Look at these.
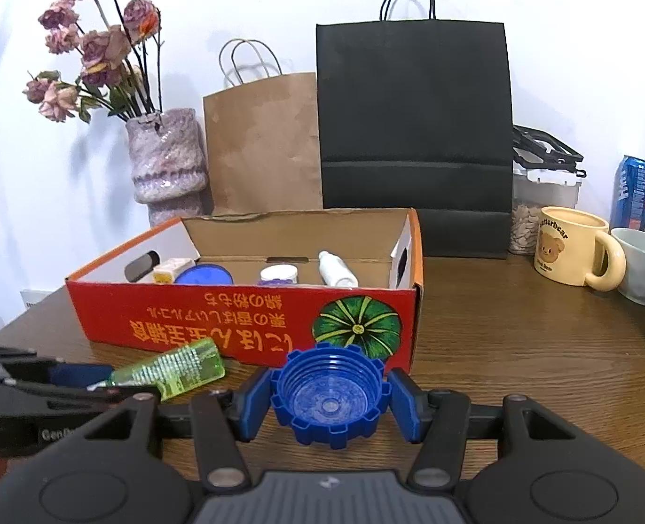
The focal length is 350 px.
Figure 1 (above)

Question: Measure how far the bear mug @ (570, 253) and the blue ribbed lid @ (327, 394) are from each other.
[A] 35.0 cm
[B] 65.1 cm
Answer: A

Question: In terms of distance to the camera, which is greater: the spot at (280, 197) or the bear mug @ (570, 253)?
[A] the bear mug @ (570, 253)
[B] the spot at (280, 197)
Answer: B

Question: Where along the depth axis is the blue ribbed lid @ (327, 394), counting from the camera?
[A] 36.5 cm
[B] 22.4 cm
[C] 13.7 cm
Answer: C

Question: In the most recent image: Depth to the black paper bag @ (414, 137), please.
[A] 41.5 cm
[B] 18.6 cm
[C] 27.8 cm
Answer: A

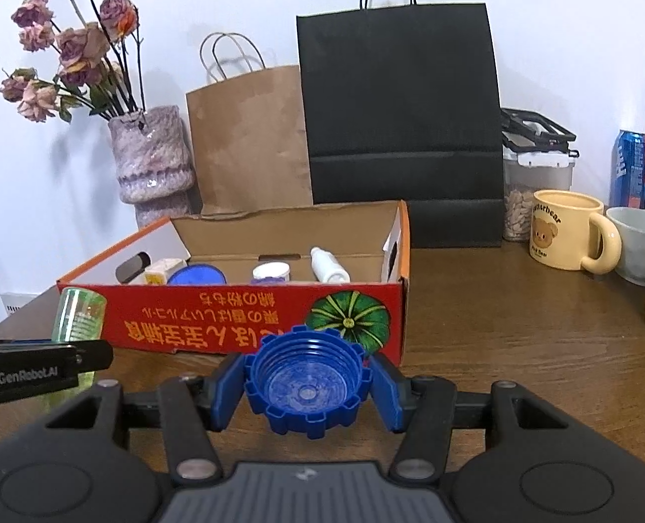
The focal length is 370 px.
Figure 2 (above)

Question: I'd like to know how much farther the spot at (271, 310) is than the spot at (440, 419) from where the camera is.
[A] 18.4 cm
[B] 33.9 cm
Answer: A

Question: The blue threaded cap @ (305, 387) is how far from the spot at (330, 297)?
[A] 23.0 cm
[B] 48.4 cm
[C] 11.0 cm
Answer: C

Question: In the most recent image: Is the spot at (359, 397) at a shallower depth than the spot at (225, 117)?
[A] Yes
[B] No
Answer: A

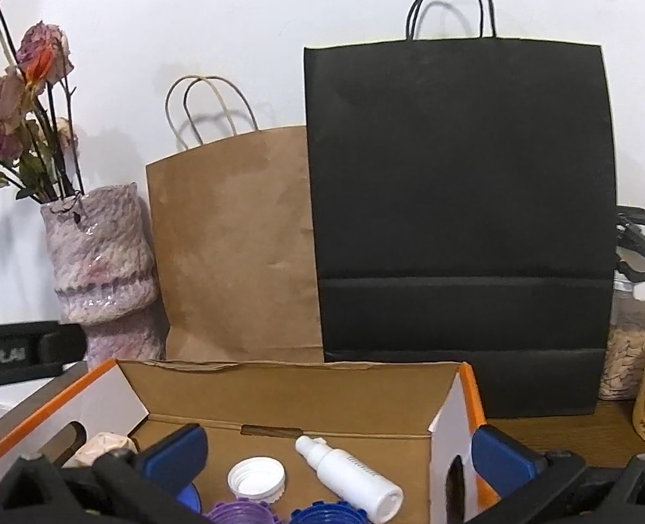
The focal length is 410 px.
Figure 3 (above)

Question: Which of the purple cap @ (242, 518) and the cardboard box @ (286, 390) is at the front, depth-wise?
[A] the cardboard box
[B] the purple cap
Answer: B

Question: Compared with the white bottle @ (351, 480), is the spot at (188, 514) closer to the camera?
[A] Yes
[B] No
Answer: A

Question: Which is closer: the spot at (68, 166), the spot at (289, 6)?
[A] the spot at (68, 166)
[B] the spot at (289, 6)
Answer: B

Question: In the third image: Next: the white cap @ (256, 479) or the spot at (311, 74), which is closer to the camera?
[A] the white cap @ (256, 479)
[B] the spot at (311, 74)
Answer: A

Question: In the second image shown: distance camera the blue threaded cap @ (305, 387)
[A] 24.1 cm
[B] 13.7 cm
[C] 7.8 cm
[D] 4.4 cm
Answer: B

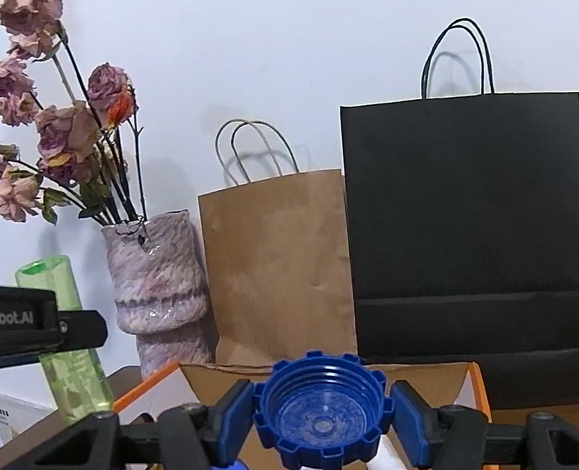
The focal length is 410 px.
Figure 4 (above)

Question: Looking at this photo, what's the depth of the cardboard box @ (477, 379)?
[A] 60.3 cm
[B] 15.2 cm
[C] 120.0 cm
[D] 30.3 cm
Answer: D

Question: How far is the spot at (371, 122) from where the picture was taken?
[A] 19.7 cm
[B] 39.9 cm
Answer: B

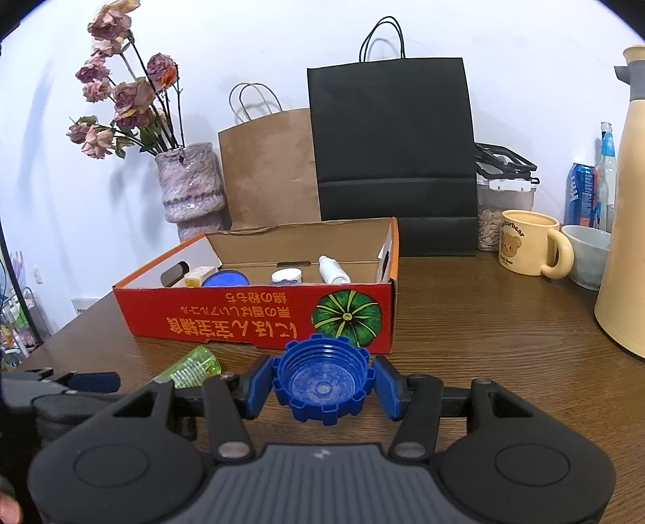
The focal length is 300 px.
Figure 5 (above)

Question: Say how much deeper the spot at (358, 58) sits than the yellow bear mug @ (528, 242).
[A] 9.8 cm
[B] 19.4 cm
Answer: A

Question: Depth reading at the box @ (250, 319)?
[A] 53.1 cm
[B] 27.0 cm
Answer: B

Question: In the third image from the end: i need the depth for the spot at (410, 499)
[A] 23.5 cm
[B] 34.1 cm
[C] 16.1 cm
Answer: A

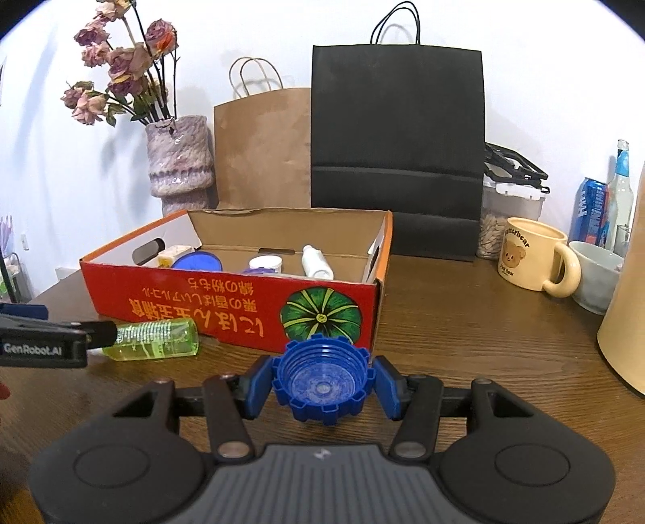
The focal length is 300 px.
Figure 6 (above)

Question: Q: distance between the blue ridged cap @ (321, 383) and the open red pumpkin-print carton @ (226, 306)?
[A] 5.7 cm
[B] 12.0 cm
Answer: B

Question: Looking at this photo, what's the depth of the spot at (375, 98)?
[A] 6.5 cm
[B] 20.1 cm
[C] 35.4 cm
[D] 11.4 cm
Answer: C

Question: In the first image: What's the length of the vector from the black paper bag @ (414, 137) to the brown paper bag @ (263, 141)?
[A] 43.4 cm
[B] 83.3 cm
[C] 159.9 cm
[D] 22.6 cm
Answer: D

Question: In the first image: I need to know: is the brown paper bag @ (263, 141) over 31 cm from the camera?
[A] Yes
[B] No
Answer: A

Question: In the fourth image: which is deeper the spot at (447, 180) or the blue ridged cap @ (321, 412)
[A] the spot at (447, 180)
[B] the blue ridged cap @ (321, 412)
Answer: A

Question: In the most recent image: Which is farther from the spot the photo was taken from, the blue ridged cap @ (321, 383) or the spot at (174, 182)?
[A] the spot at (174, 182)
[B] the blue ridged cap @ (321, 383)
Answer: A

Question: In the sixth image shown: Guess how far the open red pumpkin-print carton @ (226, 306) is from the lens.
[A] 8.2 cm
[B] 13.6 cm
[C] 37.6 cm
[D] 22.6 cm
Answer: D

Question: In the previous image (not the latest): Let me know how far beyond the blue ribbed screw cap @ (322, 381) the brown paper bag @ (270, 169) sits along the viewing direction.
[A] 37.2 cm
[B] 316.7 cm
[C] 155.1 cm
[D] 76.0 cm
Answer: A

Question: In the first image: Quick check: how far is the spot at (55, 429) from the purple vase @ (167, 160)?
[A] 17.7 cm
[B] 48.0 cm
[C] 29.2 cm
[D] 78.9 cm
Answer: B

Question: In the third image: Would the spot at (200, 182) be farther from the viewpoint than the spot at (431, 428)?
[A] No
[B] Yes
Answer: B

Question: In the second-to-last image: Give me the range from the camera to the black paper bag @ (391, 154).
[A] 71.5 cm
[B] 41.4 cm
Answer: B

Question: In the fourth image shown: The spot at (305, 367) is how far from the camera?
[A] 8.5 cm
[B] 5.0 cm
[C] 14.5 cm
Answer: C

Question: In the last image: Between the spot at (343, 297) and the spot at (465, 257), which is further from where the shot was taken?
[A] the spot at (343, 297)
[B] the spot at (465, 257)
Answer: B

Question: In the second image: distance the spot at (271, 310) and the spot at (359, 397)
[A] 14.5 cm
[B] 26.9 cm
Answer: A

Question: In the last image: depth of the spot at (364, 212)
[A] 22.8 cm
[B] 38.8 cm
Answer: B

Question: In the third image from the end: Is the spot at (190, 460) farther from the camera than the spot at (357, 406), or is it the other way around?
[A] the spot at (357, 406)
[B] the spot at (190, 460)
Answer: A

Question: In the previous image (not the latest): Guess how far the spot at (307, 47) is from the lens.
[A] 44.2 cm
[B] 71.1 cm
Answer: A

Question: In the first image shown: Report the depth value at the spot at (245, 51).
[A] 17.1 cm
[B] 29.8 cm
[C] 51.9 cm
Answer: C

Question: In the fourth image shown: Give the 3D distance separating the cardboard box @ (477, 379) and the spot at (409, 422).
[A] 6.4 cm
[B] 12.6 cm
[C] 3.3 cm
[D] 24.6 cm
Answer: D

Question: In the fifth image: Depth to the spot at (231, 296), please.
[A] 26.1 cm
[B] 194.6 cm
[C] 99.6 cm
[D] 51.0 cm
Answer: A

